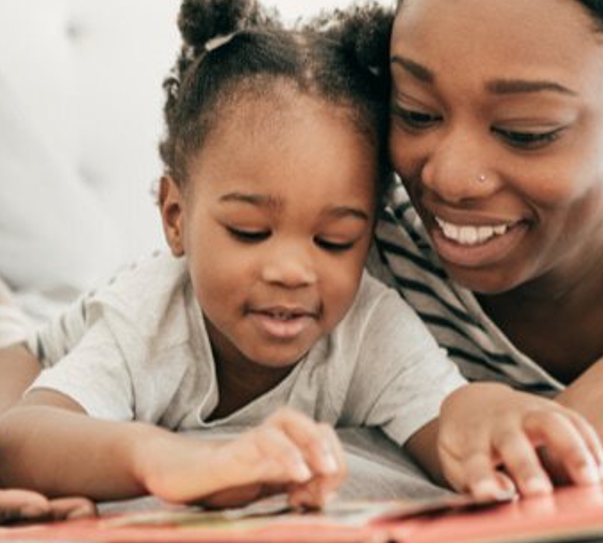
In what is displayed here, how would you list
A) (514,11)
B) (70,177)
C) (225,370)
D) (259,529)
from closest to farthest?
(259,529) → (514,11) → (225,370) → (70,177)

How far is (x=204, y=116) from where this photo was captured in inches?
46.0

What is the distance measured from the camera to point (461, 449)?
761 mm

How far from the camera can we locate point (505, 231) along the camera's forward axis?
41.4 inches

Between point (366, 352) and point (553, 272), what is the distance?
0.18m

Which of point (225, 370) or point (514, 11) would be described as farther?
point (225, 370)

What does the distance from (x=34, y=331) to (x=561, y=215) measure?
60cm

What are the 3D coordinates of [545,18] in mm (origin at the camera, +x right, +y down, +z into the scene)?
(184, -191, 1000)

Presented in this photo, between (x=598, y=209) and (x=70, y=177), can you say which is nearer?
(x=598, y=209)

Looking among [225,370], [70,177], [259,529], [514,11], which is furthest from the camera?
[70,177]

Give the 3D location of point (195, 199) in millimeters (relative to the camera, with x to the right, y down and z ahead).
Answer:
(-89, -61, 1148)

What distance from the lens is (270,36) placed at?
1.19 meters

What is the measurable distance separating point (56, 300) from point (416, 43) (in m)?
0.87

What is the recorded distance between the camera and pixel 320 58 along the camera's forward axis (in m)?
1.17

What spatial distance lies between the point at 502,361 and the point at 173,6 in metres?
1.25

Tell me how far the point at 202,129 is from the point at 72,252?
727mm

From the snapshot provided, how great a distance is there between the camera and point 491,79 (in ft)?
3.26

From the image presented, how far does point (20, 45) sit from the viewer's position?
212cm

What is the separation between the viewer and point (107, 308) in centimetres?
118

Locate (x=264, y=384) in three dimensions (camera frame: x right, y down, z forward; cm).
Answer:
(-3, 10, 119)

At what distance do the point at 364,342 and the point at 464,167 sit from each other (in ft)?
0.76

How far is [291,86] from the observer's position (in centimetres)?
113

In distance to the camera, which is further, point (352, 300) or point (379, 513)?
point (352, 300)
